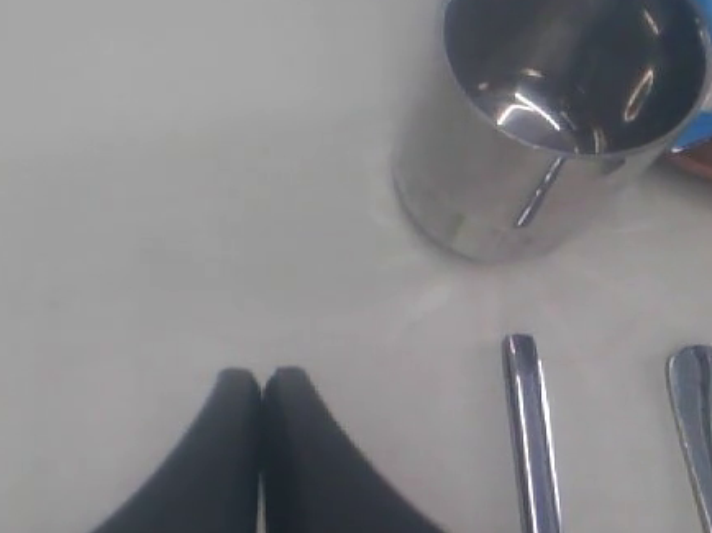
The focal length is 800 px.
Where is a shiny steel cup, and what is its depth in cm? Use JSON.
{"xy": [583, 58], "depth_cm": 25.8}
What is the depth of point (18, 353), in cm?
26.1
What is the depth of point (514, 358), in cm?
26.0
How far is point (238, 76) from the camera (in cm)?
30.7
